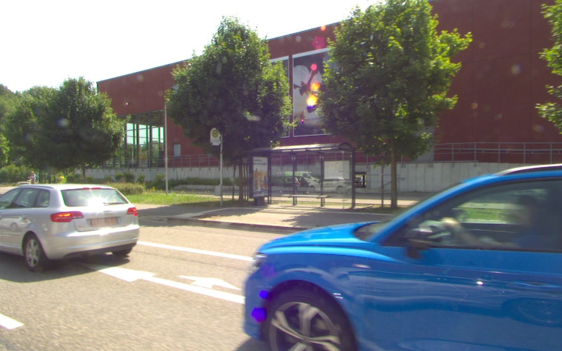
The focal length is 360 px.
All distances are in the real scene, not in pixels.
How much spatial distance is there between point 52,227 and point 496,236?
619 cm

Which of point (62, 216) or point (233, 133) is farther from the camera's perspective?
point (233, 133)

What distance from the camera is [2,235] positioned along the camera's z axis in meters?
6.64

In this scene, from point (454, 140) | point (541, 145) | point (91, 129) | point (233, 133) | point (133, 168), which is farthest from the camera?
point (133, 168)

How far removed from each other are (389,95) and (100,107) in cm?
2147

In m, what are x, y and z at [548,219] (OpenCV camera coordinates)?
(1.65, 0.26, 2.21)

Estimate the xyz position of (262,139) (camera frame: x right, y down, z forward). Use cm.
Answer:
(-85, -158, 1629)

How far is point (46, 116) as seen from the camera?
25813 millimetres

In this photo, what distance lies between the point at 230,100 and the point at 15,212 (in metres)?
10.9

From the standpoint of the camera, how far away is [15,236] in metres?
6.38

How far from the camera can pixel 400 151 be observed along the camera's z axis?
1385 centimetres

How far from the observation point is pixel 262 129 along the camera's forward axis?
1633 centimetres

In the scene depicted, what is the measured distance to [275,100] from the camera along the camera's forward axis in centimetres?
1608

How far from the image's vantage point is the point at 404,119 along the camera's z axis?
533 inches

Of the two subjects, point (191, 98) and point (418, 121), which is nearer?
point (418, 121)

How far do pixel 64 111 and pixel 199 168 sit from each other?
37.8 ft

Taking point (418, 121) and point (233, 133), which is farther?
point (233, 133)

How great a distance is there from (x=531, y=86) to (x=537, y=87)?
33 centimetres

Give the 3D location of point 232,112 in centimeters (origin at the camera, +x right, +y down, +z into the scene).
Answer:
(-218, -275, 1635)

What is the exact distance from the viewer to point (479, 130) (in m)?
22.0

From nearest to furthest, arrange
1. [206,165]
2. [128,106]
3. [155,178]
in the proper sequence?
[155,178] < [206,165] < [128,106]

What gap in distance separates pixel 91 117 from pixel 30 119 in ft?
21.9

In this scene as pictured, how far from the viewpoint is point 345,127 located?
12781mm
